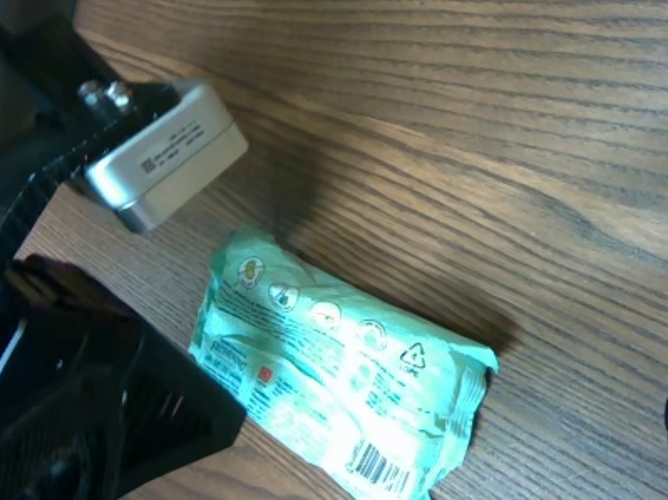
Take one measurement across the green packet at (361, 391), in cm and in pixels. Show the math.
Actual span ≈ 12.4 cm
Edge pixels: (201, 308), (467, 446)
Span in the image = √((467 − 201)² + (446 − 308)²) = 300 px
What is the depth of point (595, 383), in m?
0.180
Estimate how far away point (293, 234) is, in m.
0.245
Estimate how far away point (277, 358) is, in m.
0.213
